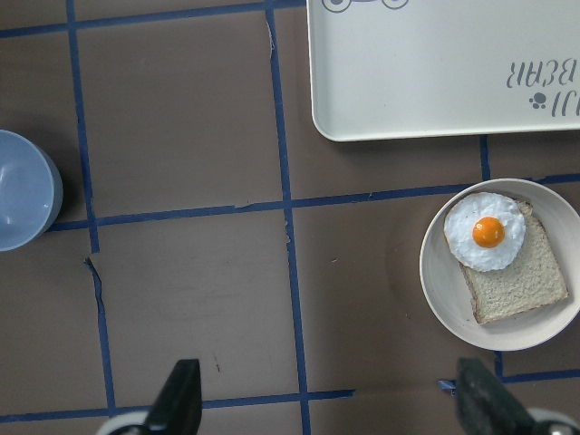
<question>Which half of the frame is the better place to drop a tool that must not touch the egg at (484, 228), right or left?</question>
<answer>left</answer>
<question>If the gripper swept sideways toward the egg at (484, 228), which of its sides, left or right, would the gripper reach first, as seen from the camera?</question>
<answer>left</answer>
